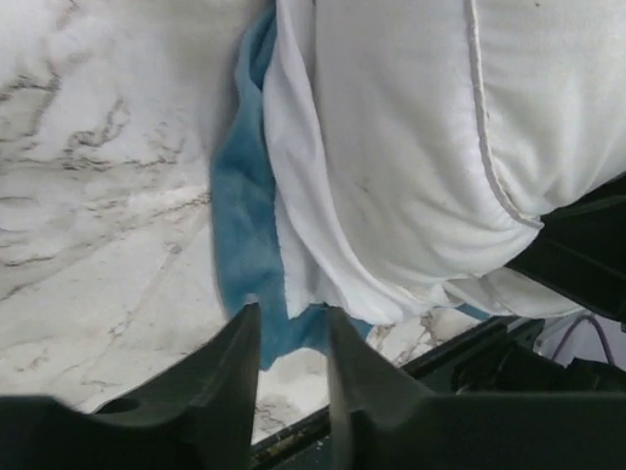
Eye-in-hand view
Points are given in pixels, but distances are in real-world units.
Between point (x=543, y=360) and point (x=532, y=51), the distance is 0.464 m.
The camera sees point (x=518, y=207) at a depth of 0.174 m.
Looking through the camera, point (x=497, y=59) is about 0.140 m away.
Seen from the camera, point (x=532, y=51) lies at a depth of 0.138 m.
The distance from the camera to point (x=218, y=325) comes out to 0.259 m.
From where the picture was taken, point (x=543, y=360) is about 0.515 m away.
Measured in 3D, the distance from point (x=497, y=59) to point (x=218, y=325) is 0.188 m.
